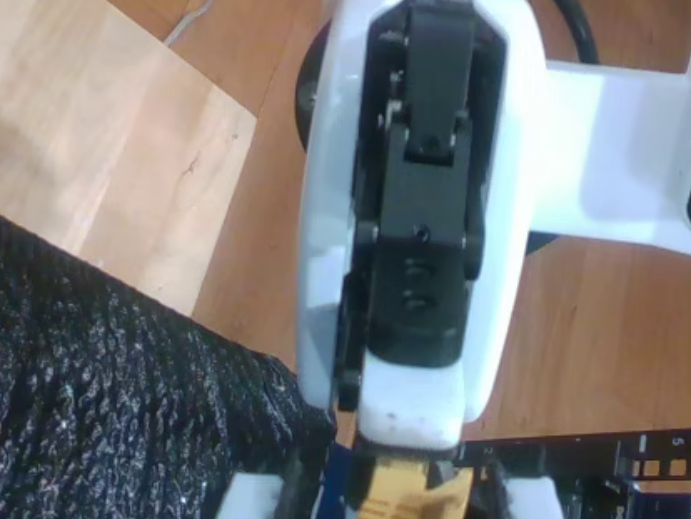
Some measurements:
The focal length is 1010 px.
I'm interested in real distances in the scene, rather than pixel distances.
| the spot at pixel <142, 374> distance from the spot at pixel <655, 374> | 2217 mm |
| Euclidean distance the spot at pixel <282, 414> to the spot at pixel <49, 282> | 169 mm |
| the spot at pixel <142, 374> z distance from camera | 567 mm |
| the spot at pixel <214, 469> depth from viewpoint | 591 mm |
| the spot at pixel <282, 414> or the spot at pixel <598, 336> farther away | the spot at pixel <598, 336> |
| depth at the spot at pixel <65, 89> | 636 mm |
